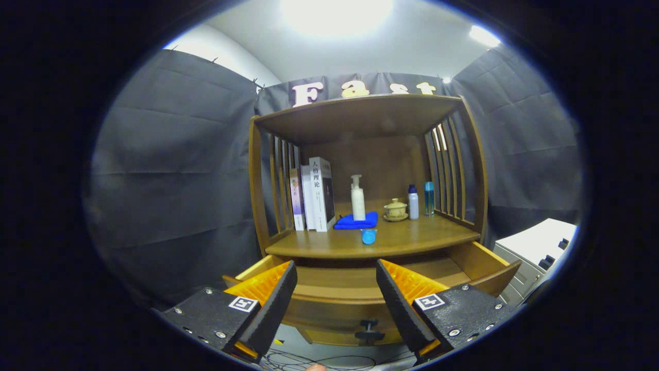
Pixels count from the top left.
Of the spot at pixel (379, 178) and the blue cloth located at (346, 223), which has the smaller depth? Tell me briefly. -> That's the blue cloth located at (346, 223).
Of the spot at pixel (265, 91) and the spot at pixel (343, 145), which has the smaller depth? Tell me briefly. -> That's the spot at pixel (343, 145).
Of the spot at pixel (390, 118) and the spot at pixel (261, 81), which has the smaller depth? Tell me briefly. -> That's the spot at pixel (390, 118).
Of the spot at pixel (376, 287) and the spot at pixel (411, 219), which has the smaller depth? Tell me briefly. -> That's the spot at pixel (376, 287).
